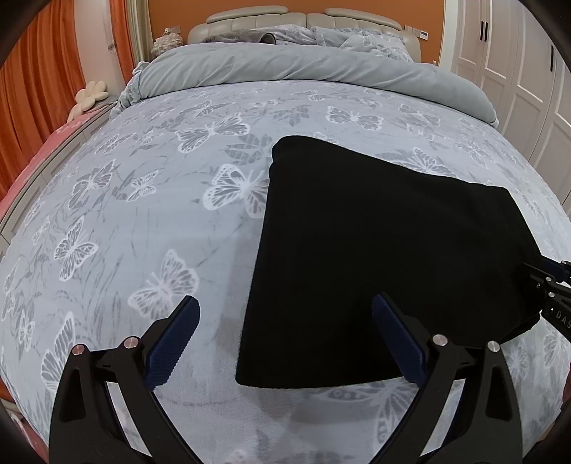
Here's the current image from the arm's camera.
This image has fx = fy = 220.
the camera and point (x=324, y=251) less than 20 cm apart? Yes
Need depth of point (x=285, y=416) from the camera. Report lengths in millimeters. 111 mm
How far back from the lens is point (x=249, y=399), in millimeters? 120 mm
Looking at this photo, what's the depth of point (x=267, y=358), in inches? 4.5 in
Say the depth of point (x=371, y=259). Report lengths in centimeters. 14.2 cm
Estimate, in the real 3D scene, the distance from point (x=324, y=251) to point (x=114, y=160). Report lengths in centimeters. 46.8 cm
